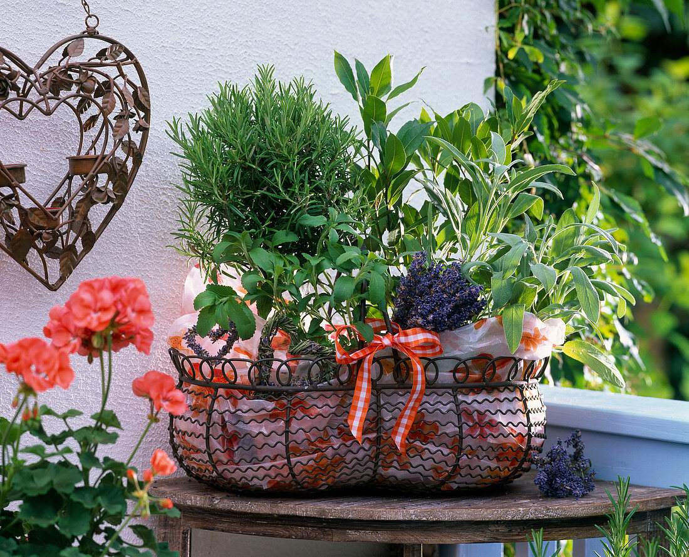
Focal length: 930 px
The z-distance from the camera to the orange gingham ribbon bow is 102.0 centimeters.
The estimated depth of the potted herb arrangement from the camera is 100.3 centimeters.
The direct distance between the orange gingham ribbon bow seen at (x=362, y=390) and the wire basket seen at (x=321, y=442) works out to 7.4 centimeters.
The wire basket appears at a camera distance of 102.3 centimeters.
